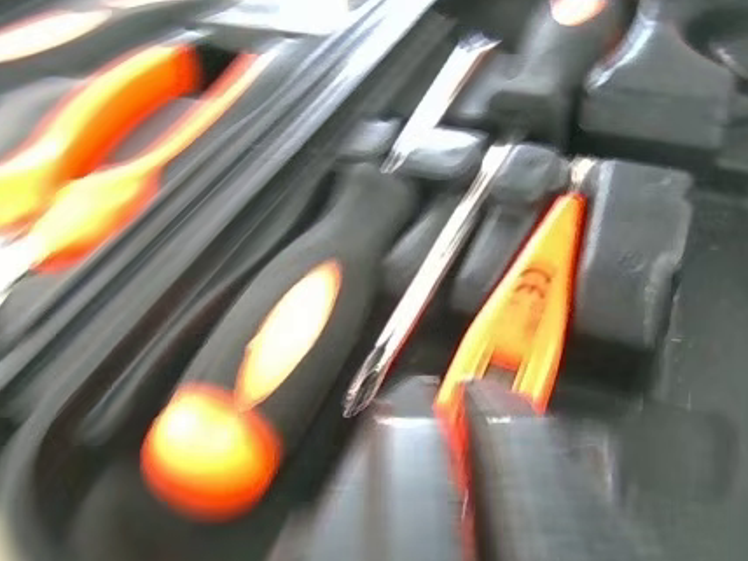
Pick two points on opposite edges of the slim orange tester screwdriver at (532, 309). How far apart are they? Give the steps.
Actual span ≈ 1.6 cm
Edges: (494, 290), (568, 327)
Span in the image = √((568 - 494)² + (327 - 290)²) = 83 px
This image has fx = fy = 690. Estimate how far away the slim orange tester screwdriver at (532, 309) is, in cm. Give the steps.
Depth = focal length · actual span / span in the image = 690 · 1.6 / 83 = 13.3 cm
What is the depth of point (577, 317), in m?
0.137
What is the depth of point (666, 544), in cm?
11.6
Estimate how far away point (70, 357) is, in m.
0.122
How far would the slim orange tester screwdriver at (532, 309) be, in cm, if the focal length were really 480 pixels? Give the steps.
Depth = focal length · actual span / span in the image = 480 · 1.6 / 83 = 9.3 cm
